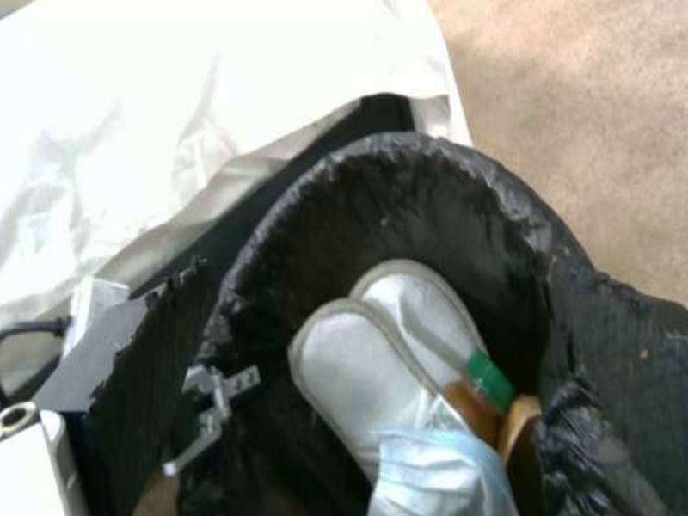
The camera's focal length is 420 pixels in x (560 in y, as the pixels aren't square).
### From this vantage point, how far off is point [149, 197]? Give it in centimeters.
44.5 cm

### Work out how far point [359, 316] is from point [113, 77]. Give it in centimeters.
30.4 cm

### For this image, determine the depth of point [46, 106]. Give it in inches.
16.4 in

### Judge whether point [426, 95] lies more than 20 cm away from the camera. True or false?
true

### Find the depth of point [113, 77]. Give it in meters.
0.420 m

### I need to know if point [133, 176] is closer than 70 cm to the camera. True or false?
true

